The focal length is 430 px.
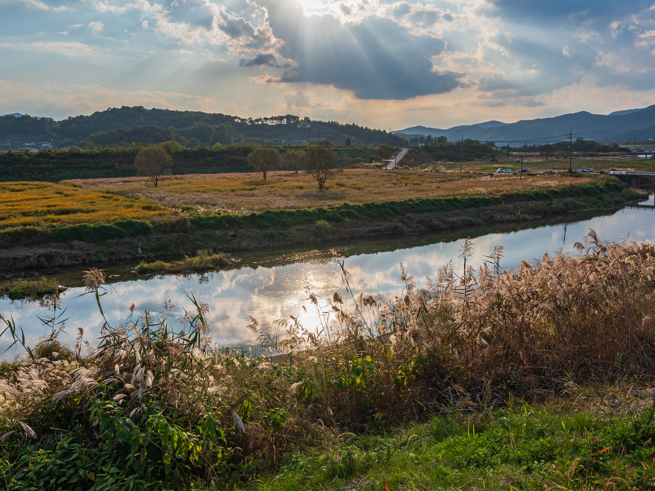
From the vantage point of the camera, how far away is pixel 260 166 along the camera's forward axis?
7162 cm

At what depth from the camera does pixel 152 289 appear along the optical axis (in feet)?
61.0

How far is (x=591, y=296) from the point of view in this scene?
21.8 feet

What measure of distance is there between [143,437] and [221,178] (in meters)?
65.5

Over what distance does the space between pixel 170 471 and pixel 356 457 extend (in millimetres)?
1843

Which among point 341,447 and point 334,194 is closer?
point 341,447

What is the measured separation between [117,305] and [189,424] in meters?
13.2

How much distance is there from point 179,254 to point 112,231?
15.2 feet

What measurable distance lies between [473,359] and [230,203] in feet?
107

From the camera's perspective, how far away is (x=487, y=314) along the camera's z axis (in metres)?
6.17

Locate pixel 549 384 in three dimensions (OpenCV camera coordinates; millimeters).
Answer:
(2879, 1807, 5772)

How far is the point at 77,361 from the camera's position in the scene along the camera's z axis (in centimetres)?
544

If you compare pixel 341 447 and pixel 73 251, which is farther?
pixel 73 251

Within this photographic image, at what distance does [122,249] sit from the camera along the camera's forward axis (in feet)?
80.8

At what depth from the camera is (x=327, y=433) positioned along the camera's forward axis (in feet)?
15.8

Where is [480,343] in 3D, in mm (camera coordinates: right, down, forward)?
(1888, 1226, 5457)

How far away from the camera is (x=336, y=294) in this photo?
6365 millimetres

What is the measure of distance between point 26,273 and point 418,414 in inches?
898

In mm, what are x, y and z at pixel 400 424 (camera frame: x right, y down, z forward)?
(889, 2222, 5362)

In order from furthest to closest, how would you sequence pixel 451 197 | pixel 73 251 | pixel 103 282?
pixel 451 197
pixel 73 251
pixel 103 282

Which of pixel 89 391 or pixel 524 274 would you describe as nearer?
pixel 89 391

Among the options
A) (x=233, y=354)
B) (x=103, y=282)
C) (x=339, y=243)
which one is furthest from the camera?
(x=339, y=243)

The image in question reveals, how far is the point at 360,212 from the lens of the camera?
34978mm
